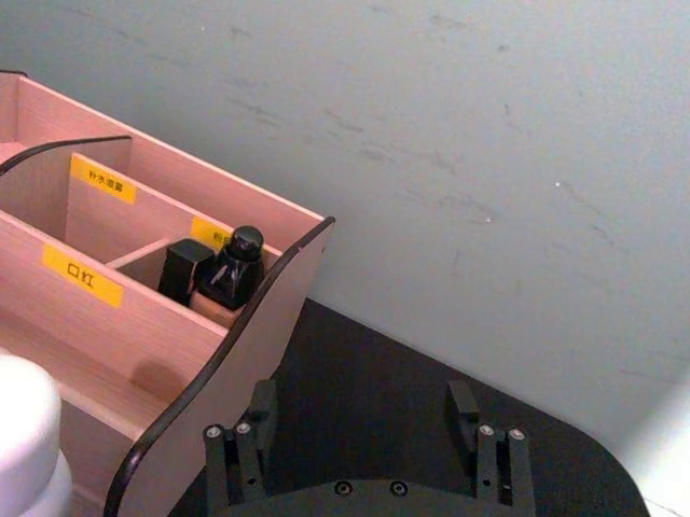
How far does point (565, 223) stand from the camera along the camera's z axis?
36.9 cm

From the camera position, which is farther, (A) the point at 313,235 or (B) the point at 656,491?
(B) the point at 656,491

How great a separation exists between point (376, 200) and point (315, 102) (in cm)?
10.7

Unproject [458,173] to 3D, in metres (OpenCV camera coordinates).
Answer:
(0.104, -0.076, 0.378)

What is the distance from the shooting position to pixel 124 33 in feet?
1.377

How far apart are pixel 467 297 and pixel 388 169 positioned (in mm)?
147

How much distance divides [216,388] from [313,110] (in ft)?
0.918

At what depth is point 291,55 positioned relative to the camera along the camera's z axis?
0.382 meters

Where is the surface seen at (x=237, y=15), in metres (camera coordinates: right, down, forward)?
(-0.095, -0.222, 0.383)

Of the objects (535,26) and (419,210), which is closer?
(535,26)

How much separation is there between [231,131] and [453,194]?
22.6 cm

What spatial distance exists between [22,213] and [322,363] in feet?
0.803

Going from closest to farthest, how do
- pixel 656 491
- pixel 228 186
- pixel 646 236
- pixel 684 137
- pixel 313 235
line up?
pixel 313 235 → pixel 228 186 → pixel 684 137 → pixel 646 236 → pixel 656 491

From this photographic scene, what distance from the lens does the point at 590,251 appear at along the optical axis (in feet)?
1.218

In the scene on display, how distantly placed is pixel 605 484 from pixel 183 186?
43.3cm

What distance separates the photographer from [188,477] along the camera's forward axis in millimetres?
229

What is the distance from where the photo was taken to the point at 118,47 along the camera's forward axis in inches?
16.81

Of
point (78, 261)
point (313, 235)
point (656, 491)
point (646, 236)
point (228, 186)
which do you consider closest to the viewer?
point (78, 261)

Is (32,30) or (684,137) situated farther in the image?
(32,30)

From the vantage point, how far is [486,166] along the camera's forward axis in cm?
37.0

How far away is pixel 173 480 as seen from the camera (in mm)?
204

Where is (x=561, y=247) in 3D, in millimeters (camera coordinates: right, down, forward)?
(195, -10, 376)

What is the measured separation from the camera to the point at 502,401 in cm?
41.8
